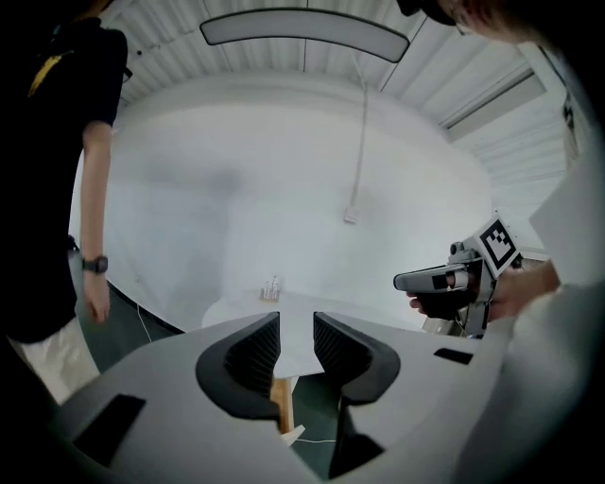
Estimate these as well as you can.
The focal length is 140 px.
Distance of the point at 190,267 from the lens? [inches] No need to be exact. 36 in
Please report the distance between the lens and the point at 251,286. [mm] 931 mm
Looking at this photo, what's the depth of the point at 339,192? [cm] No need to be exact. 90 cm
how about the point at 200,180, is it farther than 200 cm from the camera no
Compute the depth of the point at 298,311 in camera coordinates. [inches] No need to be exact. 28 in
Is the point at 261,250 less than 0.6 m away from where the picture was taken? no
